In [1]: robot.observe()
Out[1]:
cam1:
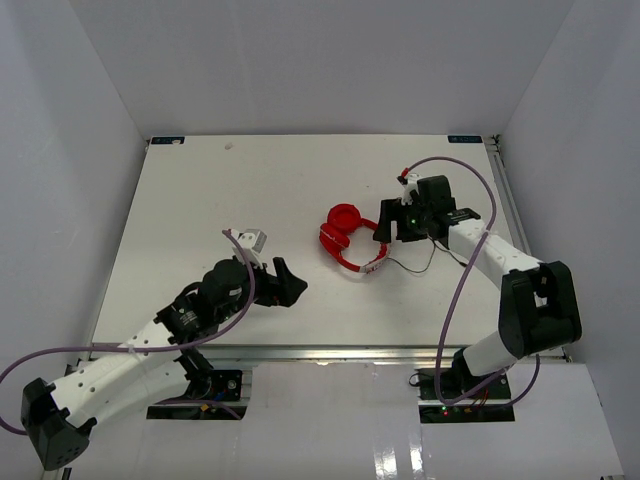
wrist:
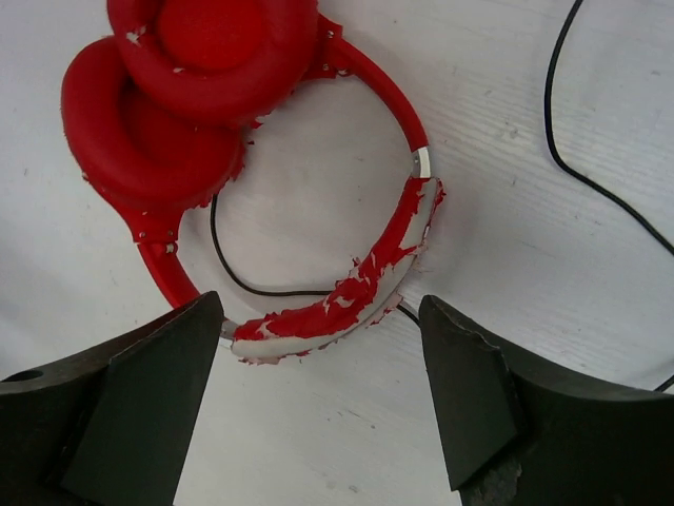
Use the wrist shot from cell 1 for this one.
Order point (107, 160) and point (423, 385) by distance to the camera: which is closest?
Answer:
Point (107, 160).
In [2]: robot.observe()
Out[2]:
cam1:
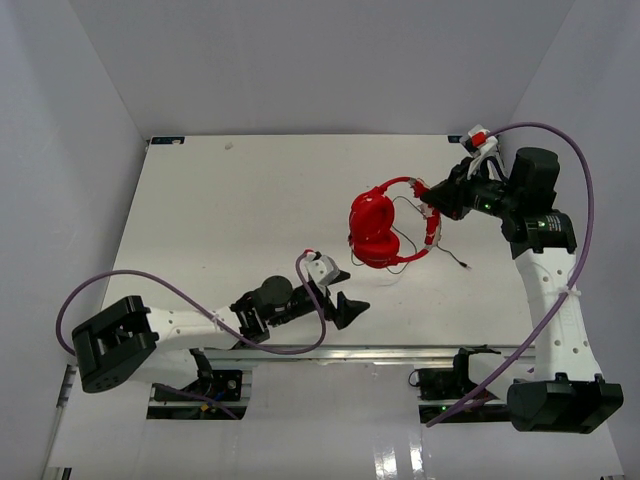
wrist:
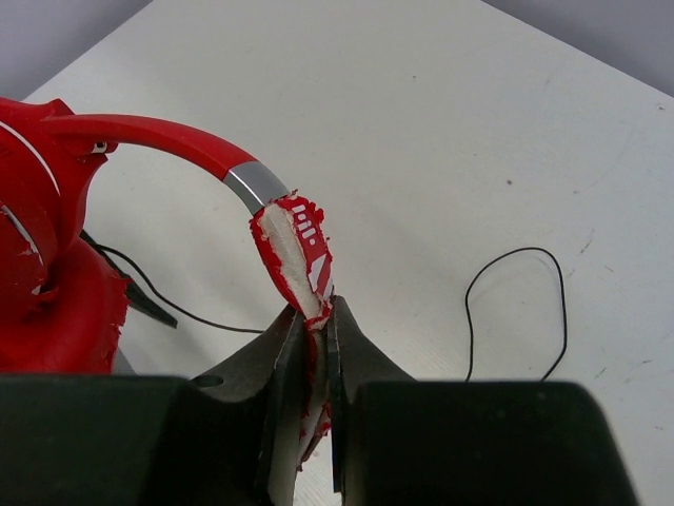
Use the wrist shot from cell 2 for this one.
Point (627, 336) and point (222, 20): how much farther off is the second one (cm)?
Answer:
About 28.4 cm.
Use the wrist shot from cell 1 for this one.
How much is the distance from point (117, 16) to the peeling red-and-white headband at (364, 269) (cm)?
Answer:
About 16.0 cm.
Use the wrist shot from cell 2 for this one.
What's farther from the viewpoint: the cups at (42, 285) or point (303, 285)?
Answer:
The cups at (42, 285).
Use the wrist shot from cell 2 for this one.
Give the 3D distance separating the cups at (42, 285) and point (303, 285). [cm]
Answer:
About 10.8 cm.
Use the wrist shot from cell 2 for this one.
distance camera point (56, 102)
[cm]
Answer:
About 13.6 cm.
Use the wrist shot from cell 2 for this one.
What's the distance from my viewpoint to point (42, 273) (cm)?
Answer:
About 14.9 cm.
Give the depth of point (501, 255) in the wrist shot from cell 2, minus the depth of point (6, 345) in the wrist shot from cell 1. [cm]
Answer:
10.5 cm.
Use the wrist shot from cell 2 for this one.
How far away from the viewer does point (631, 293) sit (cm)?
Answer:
About 42.7 cm.
